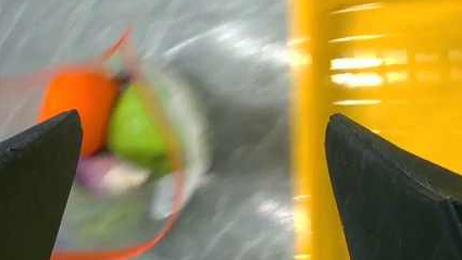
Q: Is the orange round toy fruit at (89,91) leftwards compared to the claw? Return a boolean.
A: True
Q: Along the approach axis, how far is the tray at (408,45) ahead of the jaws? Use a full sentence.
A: Along where the gripper points, the separation between its tips and the tray at (408,45) is 17.3 cm.
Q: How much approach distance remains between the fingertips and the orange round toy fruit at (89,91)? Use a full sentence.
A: In the pointing direction, the distance still to close between the jaws and the orange round toy fruit at (89,91) is 12.0 cm.
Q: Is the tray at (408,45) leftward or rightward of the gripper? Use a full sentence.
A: Relative to the end effector, the tray at (408,45) falls on the right.
